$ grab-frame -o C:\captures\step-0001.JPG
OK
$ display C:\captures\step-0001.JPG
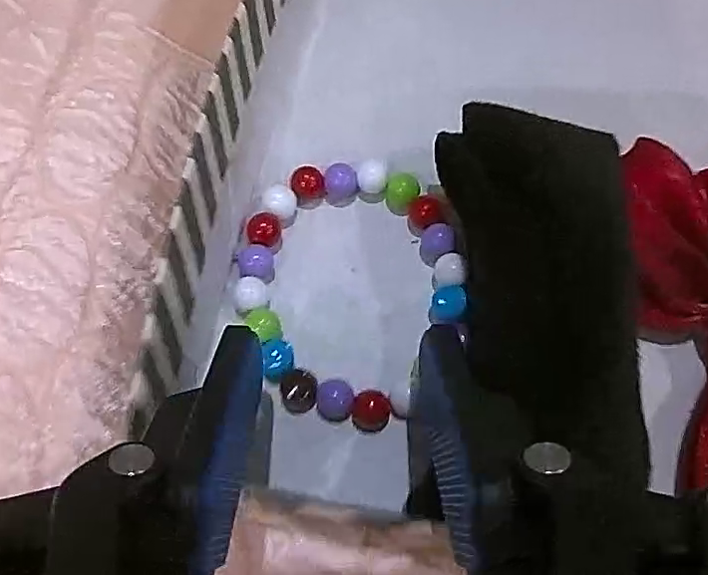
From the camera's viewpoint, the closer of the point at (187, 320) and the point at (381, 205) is the point at (187, 320).
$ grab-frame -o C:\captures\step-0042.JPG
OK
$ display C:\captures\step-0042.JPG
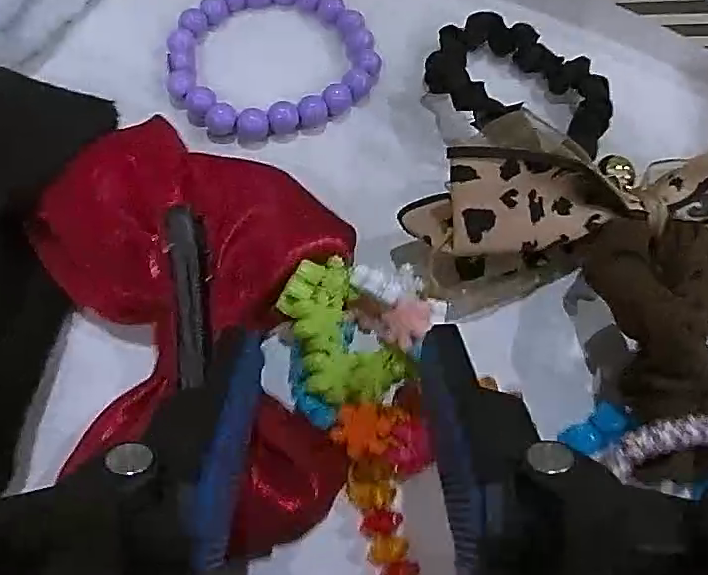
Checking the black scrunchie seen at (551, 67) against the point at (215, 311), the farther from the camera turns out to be the black scrunchie seen at (551, 67).
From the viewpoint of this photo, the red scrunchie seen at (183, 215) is 13cm away.
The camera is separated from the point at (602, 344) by 16cm.
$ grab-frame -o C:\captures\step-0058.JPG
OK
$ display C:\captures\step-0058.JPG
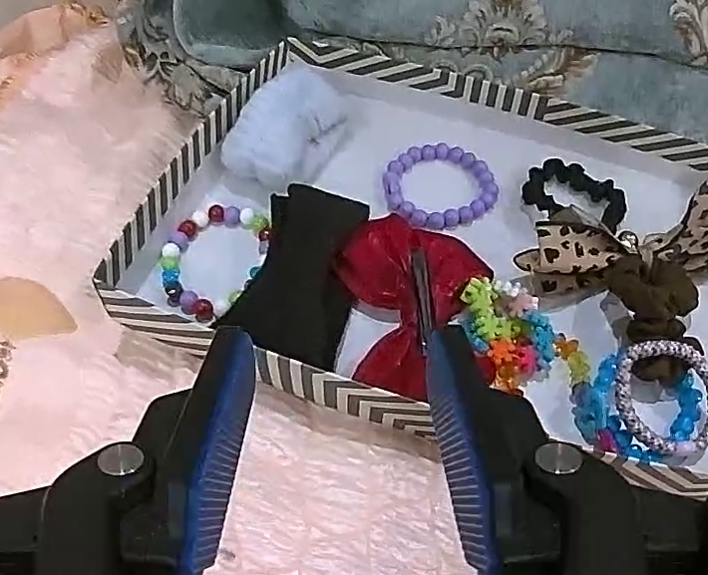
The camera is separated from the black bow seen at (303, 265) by 28cm.
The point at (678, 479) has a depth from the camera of 23cm.
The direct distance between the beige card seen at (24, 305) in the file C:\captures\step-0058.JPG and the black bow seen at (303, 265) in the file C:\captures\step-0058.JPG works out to 16cm.
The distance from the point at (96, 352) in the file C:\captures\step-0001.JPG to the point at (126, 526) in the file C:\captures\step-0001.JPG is 8cm.
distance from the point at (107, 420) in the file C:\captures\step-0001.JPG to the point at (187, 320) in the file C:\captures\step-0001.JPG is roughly 3cm
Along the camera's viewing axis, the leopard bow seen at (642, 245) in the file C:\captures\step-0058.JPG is 31cm out.
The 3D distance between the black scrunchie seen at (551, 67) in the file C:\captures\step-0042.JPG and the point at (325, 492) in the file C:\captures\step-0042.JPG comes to 15cm.
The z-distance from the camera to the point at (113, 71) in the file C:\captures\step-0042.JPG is 17cm.
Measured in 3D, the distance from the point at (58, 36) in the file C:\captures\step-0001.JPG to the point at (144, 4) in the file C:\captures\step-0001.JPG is 4cm.
